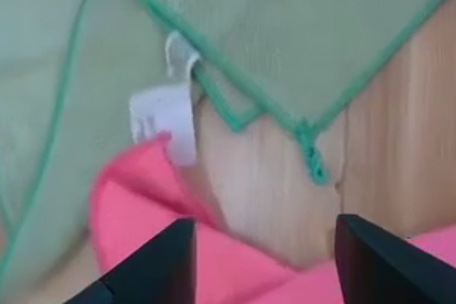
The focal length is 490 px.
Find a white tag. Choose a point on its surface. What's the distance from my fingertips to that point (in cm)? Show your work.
Where the fingertips would meet: pixel (263, 239), depth ≈ 11.0 cm
White tag: pixel (160, 116), depth ≈ 28.4 cm
Ahead = object depth - fingertip depth = 28.4 - 11.0 = 17.4 cm
Right of the fingertips ≈ -4.3 cm
Down from the fingertips ≈ -4.0 cm
Straight-line distance = √(ahead² + right² + down²) = √(17.4² + (-4.3)² + (-4.0)²) = 18.4 cm
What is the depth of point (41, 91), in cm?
31.8
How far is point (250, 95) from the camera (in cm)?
28.2
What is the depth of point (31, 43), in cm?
32.2
